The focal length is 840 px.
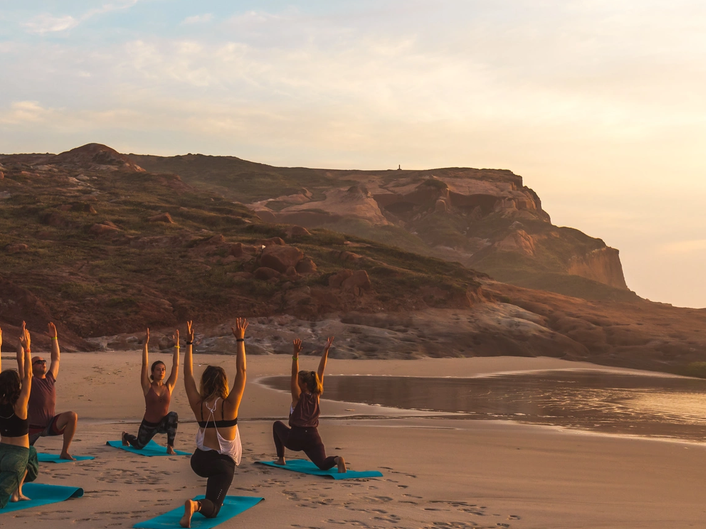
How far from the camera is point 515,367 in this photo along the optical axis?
41.8 meters

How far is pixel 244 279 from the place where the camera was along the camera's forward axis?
51619 mm

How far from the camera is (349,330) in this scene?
46.9m

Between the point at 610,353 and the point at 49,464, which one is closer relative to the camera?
the point at 49,464

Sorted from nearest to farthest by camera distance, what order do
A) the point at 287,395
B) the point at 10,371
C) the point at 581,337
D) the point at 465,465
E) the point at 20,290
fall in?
1. the point at 10,371
2. the point at 465,465
3. the point at 287,395
4. the point at 20,290
5. the point at 581,337

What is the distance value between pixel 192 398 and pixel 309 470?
326 cm

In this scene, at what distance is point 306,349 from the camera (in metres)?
42.5

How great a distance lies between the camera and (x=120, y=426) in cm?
1563

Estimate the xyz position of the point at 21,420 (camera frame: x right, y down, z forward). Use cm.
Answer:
(-309, 144, 798)

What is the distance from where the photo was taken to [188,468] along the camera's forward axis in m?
10.8

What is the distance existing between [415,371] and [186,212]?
39.6 m

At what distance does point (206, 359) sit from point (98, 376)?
7.40 m

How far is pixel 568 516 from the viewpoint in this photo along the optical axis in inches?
336

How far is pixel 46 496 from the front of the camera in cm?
840

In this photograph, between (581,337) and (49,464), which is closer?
(49,464)

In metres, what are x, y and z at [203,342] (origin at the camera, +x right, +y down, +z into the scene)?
(-7.42, 3.80, 42.06)

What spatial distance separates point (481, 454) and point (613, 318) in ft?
167

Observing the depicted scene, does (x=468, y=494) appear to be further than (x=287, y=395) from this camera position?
No

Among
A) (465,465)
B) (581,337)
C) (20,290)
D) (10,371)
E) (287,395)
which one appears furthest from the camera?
(581,337)

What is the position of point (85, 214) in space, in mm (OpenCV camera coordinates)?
(-19476, -3647, 60857)

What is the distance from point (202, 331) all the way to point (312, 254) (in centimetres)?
1689

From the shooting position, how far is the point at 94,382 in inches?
932

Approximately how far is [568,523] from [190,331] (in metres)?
4.19
